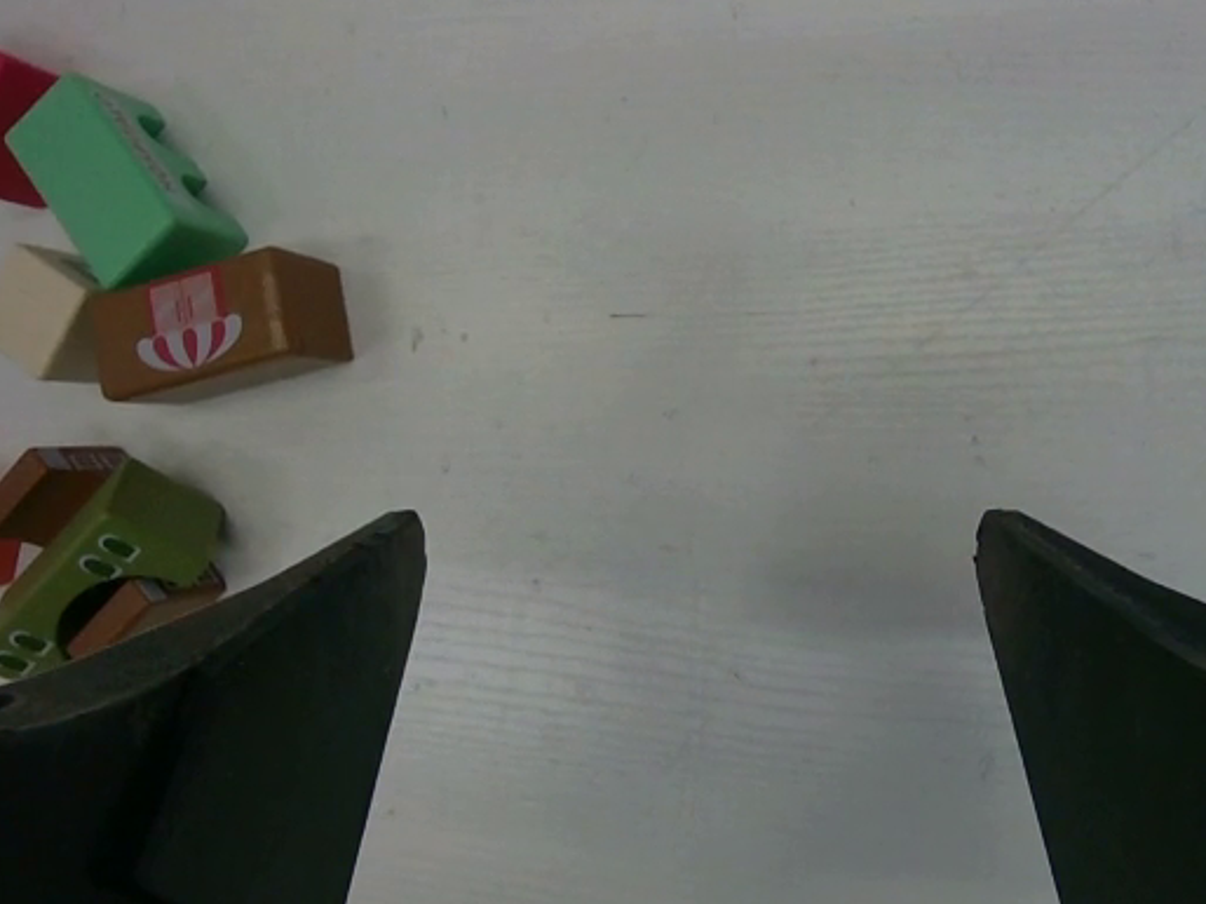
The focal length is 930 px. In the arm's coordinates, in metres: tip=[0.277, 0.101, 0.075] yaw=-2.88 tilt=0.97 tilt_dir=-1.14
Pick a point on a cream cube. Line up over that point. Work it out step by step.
Cream cube: pixel (34, 315)
Spot straight below the gripper: (787, 496)
Error right in the image ~ -0.203 m
Error up in the image ~ 0.047 m
Image right, in the arm's axes = (cos(yaw), sin(yaw)) = (cos(-2.88), sin(-2.88)) = (-0.966, -0.259)
Image up, in the arm's axes = (-sin(yaw), cos(yaw)) = (0.259, -0.966)
Move = error right * image right + error up * image up = -0.203 * (-0.966, -0.259) + 0.047 * (0.259, -0.966) = (0.208, 0.007) m
New position = tip + move = (0.277, 0.101) + (0.208, 0.007) = (0.485, 0.108) m
Distance to move = sqrt(0.208**2 + 0.007**2) = 0.208 m
Lined up already (within 0.02 m)? 0.208 >= 0.02, so no
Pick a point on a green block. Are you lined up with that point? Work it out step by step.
Green block: pixel (118, 186)
Spot straight below the gripper: (787, 496)
Error right in the image ~ -0.177 m
Error up in the image ~ 0.082 m
Image right, in the arm's axes = (cos(yaw), sin(yaw)) = (cos(-2.88), sin(-2.88)) = (-0.966, -0.259)
Image up, in the arm's axes = (-sin(yaw), cos(yaw)) = (0.259, -0.966)
Move = error right * image right + error up * image up = -0.177 * (-0.966, -0.259) + 0.082 * (0.259, -0.966) = (0.192, -0.033) m
New position = tip + move = (0.277, 0.101) + (0.192, -0.033) = (0.469, 0.068) m
Distance to move = sqrt(0.192**2 + (-0.033)**2) = 0.195 m
Lined up (within 0.02 m)? 0.195 >= 0.02, so no
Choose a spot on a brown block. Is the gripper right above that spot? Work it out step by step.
Brown block: pixel (254, 318)
Spot straight below the gripper: (787, 496)
Error right in the image ~ -0.133 m
Error up in the image ~ 0.045 m
Image right, in the arm's axes = (cos(yaw), sin(yaw)) = (cos(-2.88), sin(-2.88)) = (-0.966, -0.259)
Image up, in the arm's axes = (-sin(yaw), cos(yaw)) = (0.259, -0.966)
Move = error right * image right + error up * image up = -0.133 * (-0.966, -0.259) + 0.045 * (0.259, -0.966) = (0.140, -0.009) m
New position = tip + move = (0.277, 0.101) + (0.140, -0.009) = (0.417, 0.092) m
Distance to move = sqrt(0.140**2 + (-0.009)**2) = 0.140 m
Lined up (within 0.02 m)? 0.140 >= 0.02, so no
